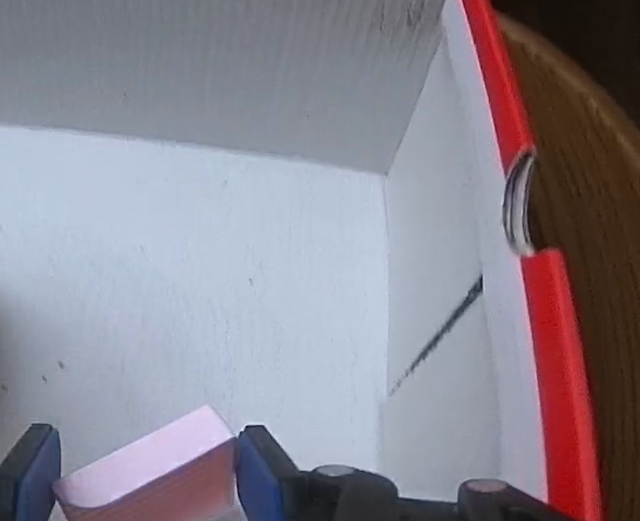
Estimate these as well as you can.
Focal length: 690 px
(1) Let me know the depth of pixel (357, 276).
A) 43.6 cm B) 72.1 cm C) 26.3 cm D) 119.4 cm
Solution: C
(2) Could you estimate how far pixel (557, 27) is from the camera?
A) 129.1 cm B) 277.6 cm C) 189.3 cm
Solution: C
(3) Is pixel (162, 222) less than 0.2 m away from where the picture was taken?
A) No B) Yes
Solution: A
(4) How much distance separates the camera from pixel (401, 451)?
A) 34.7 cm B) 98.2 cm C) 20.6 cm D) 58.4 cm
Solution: C
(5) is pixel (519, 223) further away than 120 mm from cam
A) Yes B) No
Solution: A
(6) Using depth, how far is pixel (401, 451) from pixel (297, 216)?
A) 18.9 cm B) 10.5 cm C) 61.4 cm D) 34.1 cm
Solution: B
